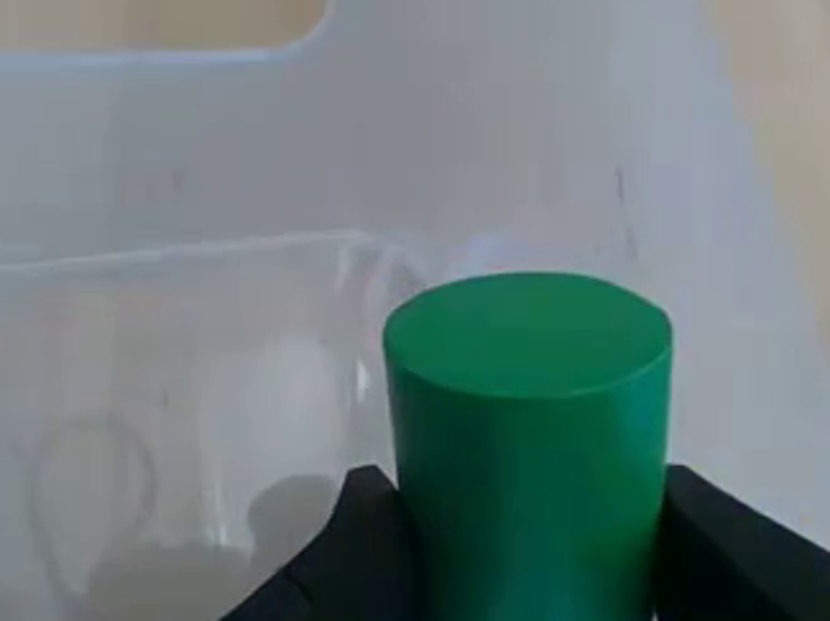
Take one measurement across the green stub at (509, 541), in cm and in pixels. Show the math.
True size ≈ 2.4 cm
Opposite edges: (425, 541), (652, 541)
Size in pixels = 652 − 425 = 227 px
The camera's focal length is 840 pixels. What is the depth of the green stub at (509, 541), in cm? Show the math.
Distance from the camera = focal length × true size ÷ size in pixels = 840 × 2.4 ÷ 227 = 8.9 cm
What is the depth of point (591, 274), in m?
0.19
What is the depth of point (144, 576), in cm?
14.1
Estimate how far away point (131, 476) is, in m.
0.15
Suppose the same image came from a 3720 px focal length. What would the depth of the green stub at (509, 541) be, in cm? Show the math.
Distance from the camera = focal length × true size ÷ size in pixels = 3720 × 2.4 ÷ 227 = 39.3 cm
